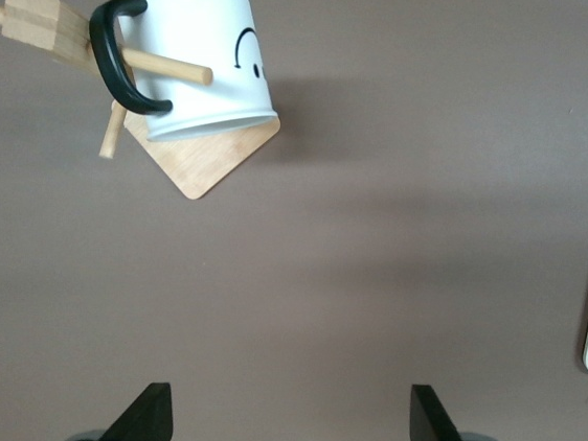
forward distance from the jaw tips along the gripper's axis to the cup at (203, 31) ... 9.2 cm
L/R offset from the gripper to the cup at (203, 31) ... Left: 5.8 cm
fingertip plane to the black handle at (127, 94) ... 7.3 cm
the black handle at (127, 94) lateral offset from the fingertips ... Left: 9.6 cm
